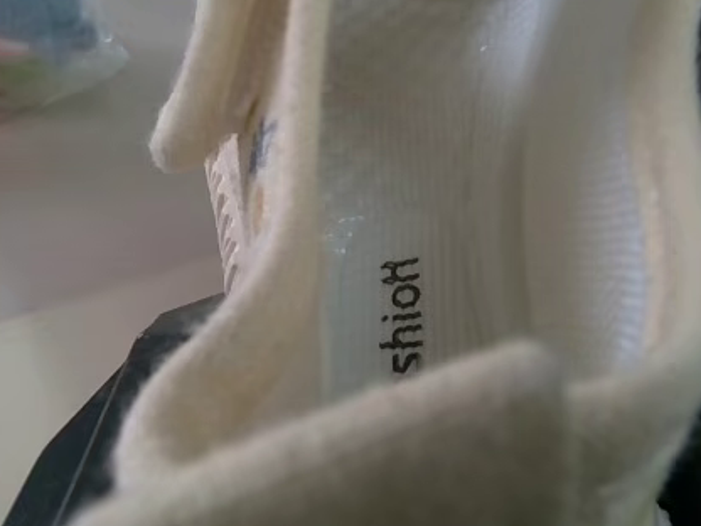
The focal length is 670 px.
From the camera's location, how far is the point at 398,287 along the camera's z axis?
0.099 meters

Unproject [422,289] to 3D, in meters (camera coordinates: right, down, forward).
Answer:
(0.010, 0.004, 0.098)

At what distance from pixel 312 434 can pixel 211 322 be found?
1.7 centimetres

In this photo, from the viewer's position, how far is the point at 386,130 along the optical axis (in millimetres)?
105

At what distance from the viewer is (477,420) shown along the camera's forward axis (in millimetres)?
58

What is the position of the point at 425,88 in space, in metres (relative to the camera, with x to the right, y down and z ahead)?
(0.012, -0.027, 0.105)

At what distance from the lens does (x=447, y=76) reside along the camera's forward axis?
105mm

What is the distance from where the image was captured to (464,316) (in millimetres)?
96

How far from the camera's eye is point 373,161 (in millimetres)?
105

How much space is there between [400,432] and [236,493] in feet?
0.049

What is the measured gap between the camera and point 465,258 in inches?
3.85

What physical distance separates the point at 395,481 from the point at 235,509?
0.014 metres

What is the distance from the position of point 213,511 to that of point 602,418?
1.43 inches

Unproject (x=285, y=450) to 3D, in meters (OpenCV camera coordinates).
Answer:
(-0.006, 0.017, 0.058)

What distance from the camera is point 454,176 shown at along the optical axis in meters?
0.102

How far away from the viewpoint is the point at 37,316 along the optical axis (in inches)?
8.38
